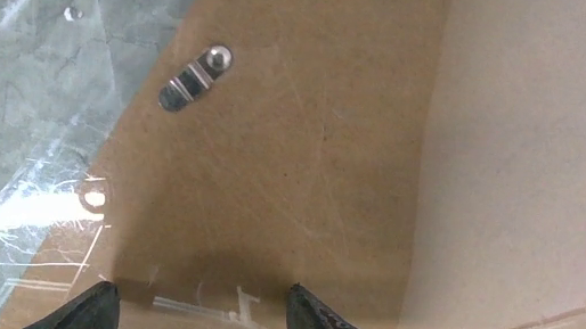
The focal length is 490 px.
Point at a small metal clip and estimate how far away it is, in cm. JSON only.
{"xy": [190, 83], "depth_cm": 13.1}
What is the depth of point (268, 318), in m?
0.159
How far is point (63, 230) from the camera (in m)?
0.150
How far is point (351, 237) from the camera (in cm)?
14.6
